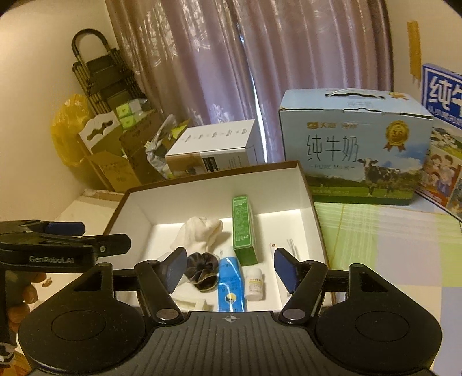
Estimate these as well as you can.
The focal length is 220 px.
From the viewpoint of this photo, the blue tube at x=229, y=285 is 12.6 inches away.
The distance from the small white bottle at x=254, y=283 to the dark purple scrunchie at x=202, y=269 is 3.4 inches.
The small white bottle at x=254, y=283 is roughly 1.1 inches across.
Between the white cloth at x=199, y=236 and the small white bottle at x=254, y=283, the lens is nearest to the small white bottle.
